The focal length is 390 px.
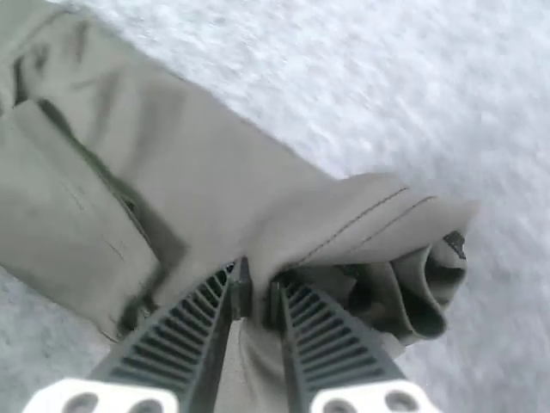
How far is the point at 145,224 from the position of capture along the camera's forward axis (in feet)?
0.58

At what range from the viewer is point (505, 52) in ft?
0.78

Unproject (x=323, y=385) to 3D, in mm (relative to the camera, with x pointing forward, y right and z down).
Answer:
(64, 7, 30)

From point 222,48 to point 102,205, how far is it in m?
0.12

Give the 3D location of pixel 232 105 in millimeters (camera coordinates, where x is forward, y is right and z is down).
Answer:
(228, -30, -60)

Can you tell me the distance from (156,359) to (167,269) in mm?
112

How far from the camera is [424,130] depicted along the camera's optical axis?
0.756 feet

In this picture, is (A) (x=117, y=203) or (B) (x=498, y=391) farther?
(B) (x=498, y=391)

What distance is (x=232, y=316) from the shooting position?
0.317 feet

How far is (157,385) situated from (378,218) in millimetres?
60

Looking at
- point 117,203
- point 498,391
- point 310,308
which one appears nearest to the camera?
point 310,308

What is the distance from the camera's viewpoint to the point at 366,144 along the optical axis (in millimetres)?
229

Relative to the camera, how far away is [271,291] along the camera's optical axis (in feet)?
0.32

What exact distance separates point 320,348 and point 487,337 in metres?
0.19

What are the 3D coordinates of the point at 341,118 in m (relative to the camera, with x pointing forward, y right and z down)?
(0.230, 0.034, -0.052)

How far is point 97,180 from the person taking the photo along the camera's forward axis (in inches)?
6.41

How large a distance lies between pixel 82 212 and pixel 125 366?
0.12 meters

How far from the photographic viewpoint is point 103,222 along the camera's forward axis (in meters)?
0.16

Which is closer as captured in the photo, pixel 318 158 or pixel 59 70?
pixel 59 70

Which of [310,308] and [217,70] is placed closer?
[310,308]

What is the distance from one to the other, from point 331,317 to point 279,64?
18.6 centimetres

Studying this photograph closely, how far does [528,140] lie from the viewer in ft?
0.76

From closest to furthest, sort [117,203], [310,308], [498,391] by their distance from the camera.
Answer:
1. [310,308]
2. [117,203]
3. [498,391]
